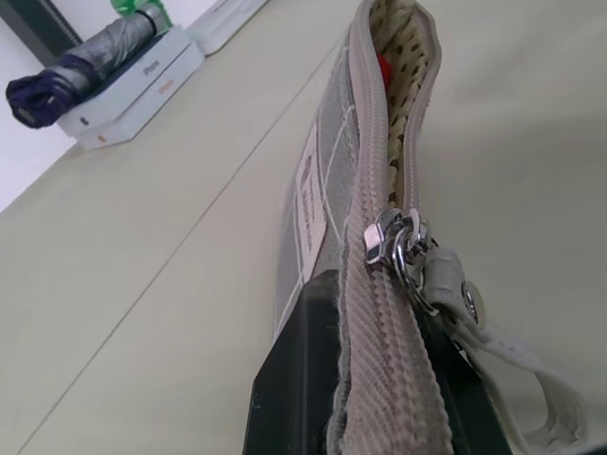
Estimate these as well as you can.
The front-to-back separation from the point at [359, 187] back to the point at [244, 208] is 20.4 centimetres.
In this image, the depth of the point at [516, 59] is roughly 25.9 centimetres.
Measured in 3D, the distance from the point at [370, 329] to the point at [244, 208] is 23.5 centimetres.
